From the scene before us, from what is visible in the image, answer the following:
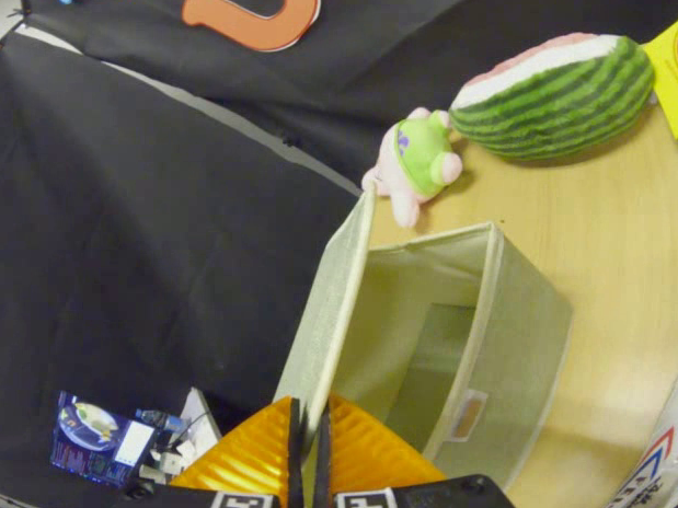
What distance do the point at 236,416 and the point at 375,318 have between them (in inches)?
39.18

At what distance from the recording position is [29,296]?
2.470 ft

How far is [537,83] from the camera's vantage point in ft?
0.937

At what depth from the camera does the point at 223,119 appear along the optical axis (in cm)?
95.7

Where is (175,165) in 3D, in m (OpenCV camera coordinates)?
(-0.473, -0.297, 0.924)

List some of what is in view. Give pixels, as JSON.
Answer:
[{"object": "wooden bench", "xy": [644, 230]}]

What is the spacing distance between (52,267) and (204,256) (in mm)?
503

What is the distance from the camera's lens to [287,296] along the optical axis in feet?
3.563

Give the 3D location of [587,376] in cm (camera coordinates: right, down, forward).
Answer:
(23.7, 13.1, 24.7)

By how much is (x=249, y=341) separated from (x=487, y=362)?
987mm

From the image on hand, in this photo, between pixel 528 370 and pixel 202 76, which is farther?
pixel 202 76

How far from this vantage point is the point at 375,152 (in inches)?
36.52

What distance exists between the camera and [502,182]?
47.8cm

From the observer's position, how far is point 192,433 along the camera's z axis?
86.7 cm

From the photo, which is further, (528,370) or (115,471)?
(115,471)

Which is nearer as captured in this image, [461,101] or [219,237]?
[461,101]

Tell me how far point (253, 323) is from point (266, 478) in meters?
1.036

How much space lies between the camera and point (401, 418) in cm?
38.8
